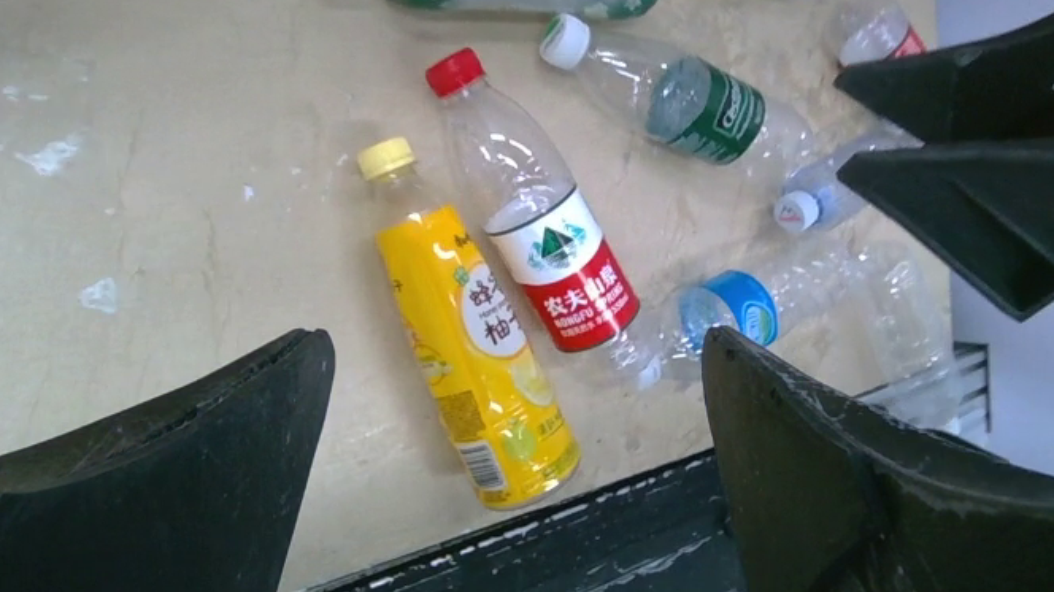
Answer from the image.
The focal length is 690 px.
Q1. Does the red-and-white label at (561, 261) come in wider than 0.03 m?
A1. Yes

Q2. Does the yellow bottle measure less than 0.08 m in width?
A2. Yes

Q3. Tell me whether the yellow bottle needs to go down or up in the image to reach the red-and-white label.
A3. Up

